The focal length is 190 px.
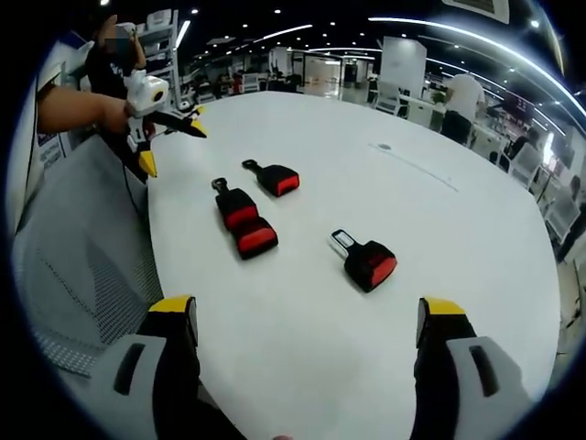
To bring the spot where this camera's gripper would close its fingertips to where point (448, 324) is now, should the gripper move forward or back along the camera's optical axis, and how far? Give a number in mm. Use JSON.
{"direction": "back", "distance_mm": 60}

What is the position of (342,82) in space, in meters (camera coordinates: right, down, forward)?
(1.225, -3.795, 4.398)

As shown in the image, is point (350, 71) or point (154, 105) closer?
point (154, 105)

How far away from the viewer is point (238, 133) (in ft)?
2.07

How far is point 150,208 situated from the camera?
0.31m

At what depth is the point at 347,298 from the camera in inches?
7.96

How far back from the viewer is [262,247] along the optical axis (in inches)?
9.30

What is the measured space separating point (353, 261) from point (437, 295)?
0.431ft

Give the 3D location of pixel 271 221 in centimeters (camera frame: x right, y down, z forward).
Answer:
(-4.3, 0.5, 29.6)

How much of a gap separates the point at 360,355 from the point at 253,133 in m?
0.68

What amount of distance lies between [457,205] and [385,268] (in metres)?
0.32

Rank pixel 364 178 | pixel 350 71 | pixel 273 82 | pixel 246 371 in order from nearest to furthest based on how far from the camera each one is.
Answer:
pixel 246 371 → pixel 364 178 → pixel 273 82 → pixel 350 71

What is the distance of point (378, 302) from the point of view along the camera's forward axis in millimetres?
197

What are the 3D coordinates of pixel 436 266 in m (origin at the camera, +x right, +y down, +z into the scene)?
(0.203, 0.071, 0.229)

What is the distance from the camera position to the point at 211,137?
2.000 feet

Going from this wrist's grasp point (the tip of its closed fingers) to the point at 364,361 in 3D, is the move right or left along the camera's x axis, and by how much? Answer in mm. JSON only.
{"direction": "right", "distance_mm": 61}

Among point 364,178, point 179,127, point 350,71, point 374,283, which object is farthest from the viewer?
point 350,71

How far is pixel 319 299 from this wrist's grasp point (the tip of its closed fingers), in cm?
8.4

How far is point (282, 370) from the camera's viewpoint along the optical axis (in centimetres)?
14.1

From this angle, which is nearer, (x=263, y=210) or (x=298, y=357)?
(x=298, y=357)

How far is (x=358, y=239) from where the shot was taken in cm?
27.1

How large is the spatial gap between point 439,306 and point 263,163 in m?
0.44

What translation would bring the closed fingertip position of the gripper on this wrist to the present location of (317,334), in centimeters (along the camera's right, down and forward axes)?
(1.4, 5.6, 4.6)

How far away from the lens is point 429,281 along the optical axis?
0.691 ft

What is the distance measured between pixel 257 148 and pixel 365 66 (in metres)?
5.56

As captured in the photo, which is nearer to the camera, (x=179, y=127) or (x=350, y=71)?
(x=179, y=127)

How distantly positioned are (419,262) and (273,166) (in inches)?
11.98
